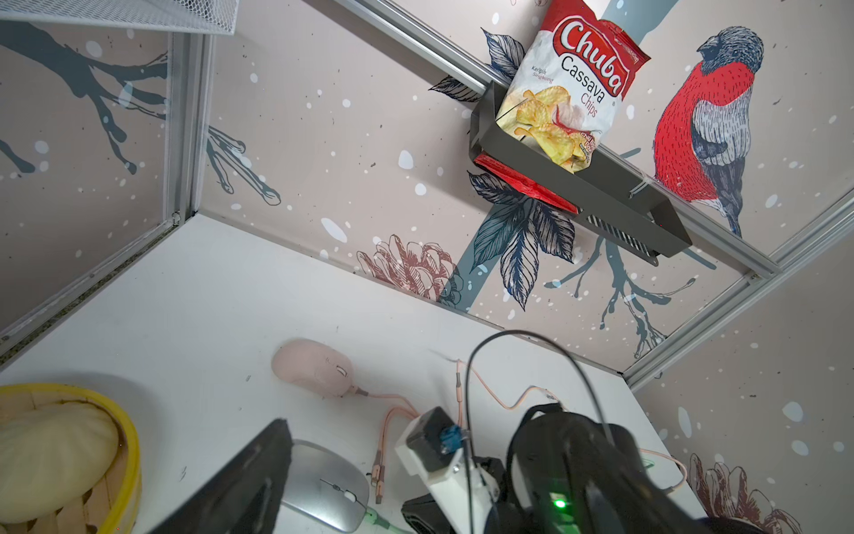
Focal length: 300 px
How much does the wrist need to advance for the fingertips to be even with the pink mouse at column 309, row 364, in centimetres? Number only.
24.0
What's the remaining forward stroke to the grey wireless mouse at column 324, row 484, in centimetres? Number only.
13.4
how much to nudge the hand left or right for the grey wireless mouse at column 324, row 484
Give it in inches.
left 4.5
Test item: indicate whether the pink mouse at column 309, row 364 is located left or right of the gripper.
left
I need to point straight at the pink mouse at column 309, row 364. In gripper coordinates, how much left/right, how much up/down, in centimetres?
left 15.5, down 21.0
